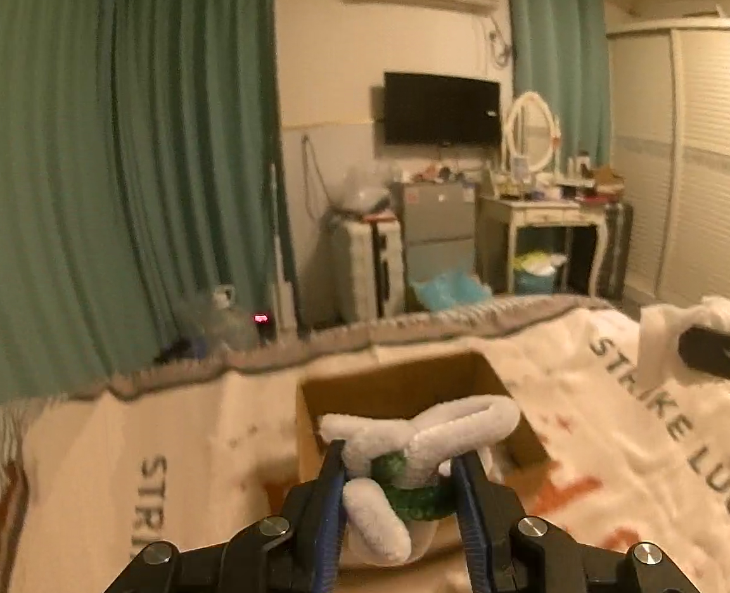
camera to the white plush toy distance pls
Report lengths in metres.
0.10
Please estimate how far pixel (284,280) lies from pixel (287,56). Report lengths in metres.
1.28
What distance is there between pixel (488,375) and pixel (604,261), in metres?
2.31
